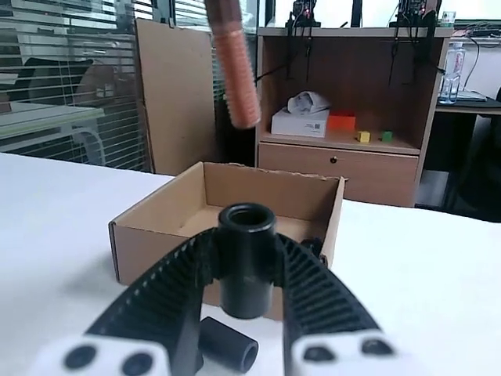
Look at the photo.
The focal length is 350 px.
The black sleeve: how wide (metres)?
=> ~0.018 metres.
The black sleeve — real length (metres)?
=> ~0.040 metres.
So how far away from us is the black sleeve in this picture (metres)?
=> ~0.117 metres.
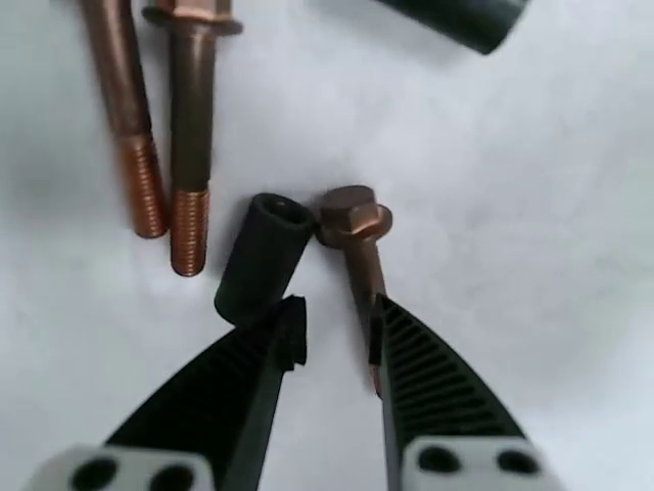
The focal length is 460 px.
So how far away from us is the copper bolt in this picture (metres)?
=> ~0.127 metres.
